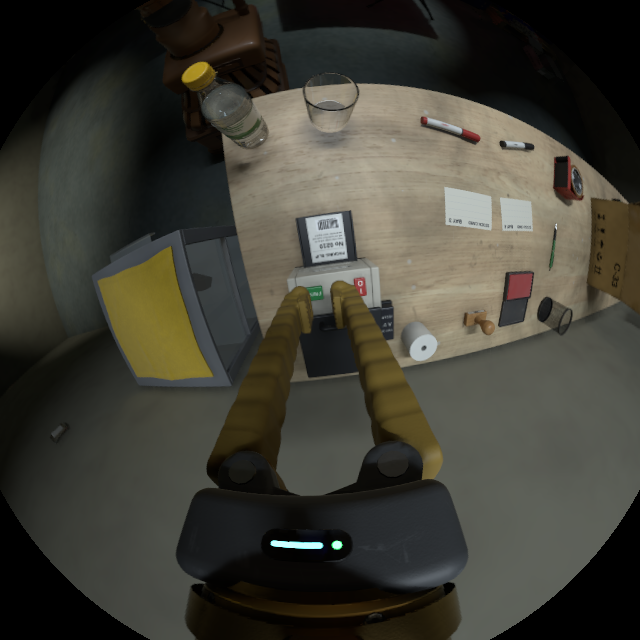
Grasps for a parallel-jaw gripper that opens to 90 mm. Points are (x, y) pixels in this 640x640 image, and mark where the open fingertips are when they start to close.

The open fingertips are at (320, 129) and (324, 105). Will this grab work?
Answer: Yes

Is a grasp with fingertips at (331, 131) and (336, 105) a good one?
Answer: Yes

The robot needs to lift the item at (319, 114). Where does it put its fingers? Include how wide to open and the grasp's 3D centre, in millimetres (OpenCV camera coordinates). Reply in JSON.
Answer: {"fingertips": [[299, 111], [359, 116]], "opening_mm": 90, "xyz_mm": [14, -307, 220]}

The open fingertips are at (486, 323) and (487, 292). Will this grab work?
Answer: No

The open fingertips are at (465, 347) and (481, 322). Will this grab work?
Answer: No

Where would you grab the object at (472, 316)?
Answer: [[479, 337], [487, 309]]

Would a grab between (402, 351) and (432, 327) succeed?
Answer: Yes

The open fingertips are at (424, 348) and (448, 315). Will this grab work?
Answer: No

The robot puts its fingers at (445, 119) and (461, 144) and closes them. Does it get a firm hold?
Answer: Yes

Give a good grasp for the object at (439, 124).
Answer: [[450, 120], [450, 141]]

